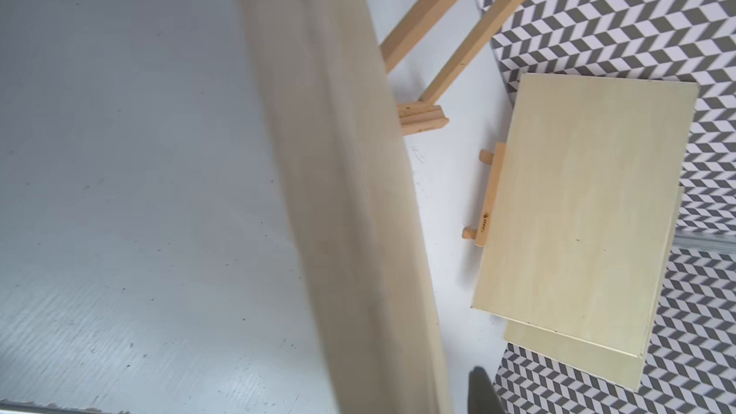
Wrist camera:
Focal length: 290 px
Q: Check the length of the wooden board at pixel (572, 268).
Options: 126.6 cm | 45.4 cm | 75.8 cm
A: 45.4 cm
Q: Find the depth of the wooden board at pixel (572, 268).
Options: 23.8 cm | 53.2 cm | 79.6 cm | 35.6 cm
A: 53.2 cm
